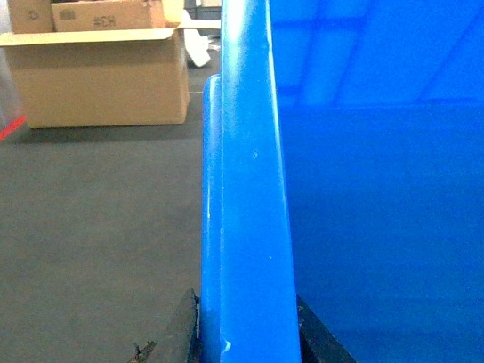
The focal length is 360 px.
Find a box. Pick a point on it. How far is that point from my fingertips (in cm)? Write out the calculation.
Where the fingertips would meet: at (240, 303), depth ≈ 10.0 cm
Box: at (31, 15), depth ≈ 97.6 cm
Ahead = object depth - fingertip depth = 97.6 - 10.0 = 87.6 cm
Right of the fingertips ≈ -49.1 cm
Down from the fingertips ≈ -58.4 cm
Straight-line distance = sqrt(ahead^2 + right^2 + down^2) = sqrt(87.6^2 + (-49.1)^2 + (-58.4)^2) = 116.2 cm
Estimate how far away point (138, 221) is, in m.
0.648
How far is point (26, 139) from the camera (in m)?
1.021
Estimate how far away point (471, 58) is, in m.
0.238
